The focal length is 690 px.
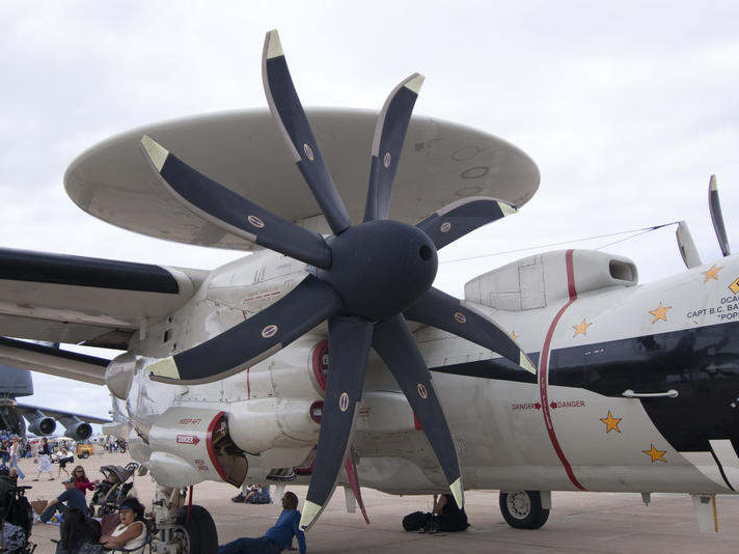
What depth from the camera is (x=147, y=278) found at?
7711mm

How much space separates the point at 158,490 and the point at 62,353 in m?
3.72

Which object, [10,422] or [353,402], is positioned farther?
[10,422]

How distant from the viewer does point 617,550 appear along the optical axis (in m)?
8.40

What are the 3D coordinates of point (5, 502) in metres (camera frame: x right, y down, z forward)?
(-4.02, 2.50, 7.63)

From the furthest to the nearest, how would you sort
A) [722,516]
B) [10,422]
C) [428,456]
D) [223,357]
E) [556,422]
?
[10,422], [722,516], [428,456], [556,422], [223,357]

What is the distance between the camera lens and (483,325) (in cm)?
642

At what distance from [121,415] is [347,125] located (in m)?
5.48

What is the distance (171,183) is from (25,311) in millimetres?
4479

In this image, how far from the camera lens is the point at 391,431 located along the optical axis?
7419 millimetres

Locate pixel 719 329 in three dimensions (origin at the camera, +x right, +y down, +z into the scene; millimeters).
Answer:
(2831, 423, 5603)

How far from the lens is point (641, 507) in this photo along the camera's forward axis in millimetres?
13032

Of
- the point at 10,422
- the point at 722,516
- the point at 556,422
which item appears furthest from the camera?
the point at 10,422

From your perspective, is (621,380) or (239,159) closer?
(621,380)

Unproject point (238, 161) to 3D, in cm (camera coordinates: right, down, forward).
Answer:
(-144, -127, 757)

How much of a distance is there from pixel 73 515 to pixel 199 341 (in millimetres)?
2250

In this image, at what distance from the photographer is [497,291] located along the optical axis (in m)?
7.70

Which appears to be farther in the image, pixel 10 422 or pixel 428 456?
pixel 10 422

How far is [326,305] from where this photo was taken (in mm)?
5936

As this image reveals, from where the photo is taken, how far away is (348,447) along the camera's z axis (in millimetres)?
5808

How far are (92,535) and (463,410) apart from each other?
4.21 meters

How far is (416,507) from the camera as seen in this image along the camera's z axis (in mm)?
14067

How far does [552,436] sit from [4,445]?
25.1 m
